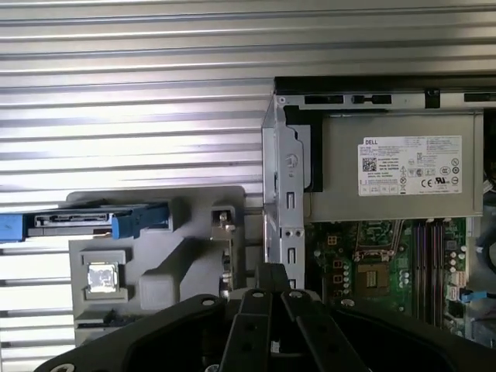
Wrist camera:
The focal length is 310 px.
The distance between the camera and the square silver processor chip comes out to 36 centimeters.
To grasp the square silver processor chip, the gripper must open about 4 centimeters.
